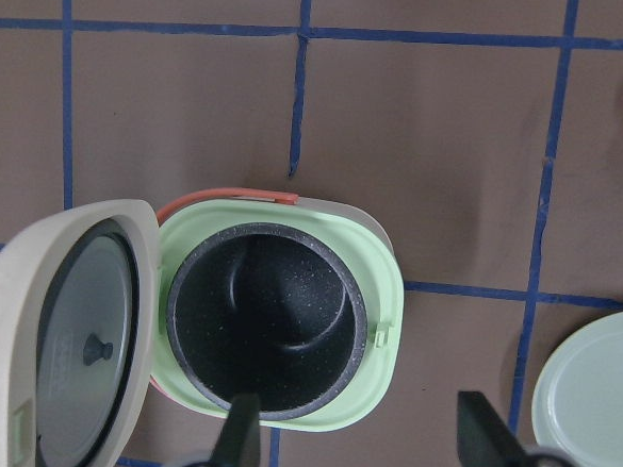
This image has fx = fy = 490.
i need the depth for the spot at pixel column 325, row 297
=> Approximately 0.447 m
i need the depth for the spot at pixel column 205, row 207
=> Approximately 0.334 m
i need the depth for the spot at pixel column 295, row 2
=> Approximately 0.465 m
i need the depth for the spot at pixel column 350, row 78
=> Approximately 0.466 m
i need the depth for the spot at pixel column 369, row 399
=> Approximately 0.343 m
